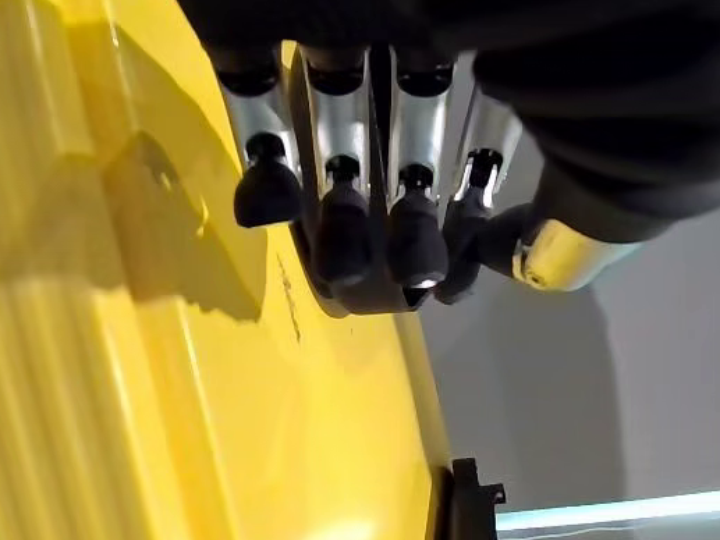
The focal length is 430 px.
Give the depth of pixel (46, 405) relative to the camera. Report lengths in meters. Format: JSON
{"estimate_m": 0.079}

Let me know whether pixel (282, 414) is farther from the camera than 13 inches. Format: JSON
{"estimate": false}

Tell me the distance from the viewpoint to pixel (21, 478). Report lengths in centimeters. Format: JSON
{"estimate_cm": 7.9}

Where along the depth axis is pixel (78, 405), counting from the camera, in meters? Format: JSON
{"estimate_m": 0.078}

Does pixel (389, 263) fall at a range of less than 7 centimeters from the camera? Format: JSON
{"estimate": false}

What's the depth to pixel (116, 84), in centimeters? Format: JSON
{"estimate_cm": 9.4}

